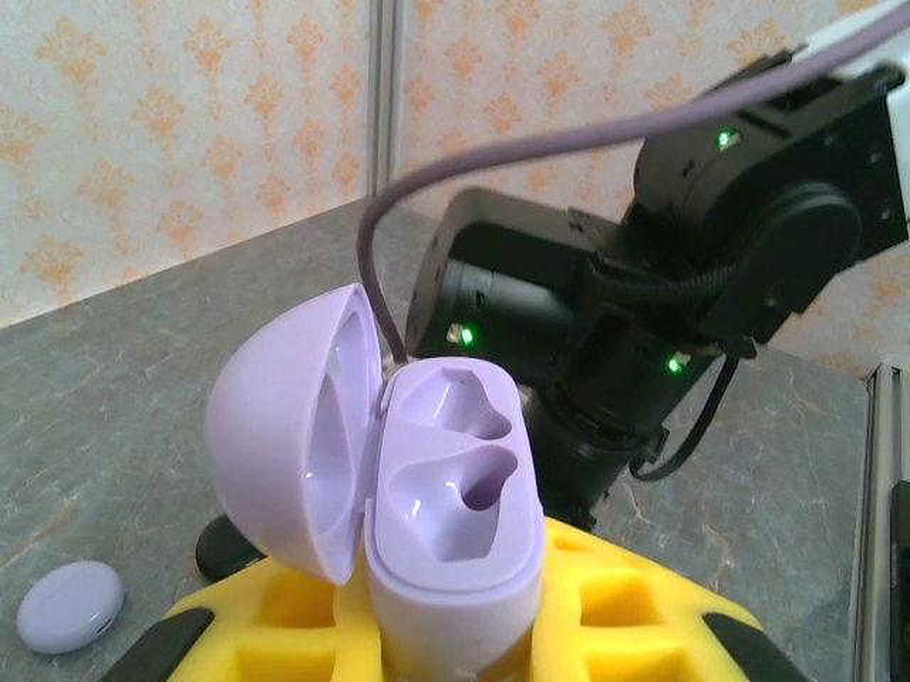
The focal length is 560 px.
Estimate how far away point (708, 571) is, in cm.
38.1
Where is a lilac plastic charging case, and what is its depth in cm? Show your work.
Pixel: (323, 455)
Edges: (247, 341), (539, 599)
Apparent size = sqrt((539 - 247)^2 + (599 - 341)^2) = 390 px
Real size: about 4.3 cm
Depth = focal length * real size / apparent size = 560 * 4.3 / 390 = 6.2 cm
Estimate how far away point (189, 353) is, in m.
0.52
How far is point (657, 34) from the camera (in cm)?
61.5
